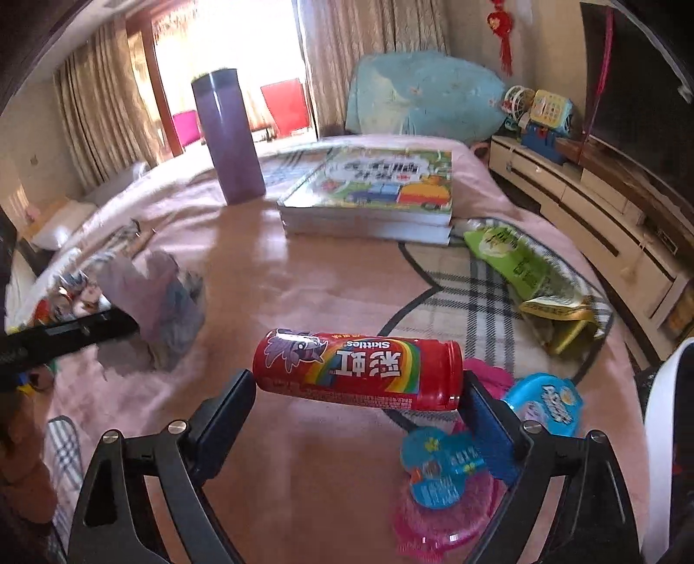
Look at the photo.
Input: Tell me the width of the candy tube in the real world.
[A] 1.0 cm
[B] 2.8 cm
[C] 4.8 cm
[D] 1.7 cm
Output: B
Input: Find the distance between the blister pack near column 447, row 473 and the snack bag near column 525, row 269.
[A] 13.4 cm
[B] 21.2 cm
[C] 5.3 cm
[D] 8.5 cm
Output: A
